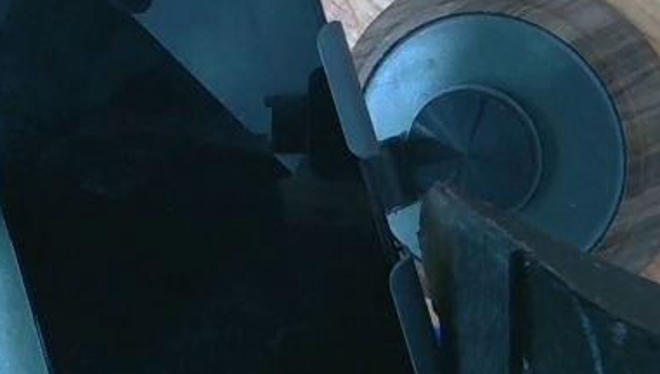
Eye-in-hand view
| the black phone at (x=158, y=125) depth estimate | 0.137 m |
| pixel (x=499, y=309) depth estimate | 0.108 m |
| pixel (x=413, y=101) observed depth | 0.195 m |
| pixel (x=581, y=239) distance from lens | 0.179 m |
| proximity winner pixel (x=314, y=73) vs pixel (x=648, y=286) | pixel (x=648, y=286) |
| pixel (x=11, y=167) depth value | 0.137 m |
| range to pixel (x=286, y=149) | 0.137 m |
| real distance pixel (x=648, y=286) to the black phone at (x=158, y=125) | 0.084 m |
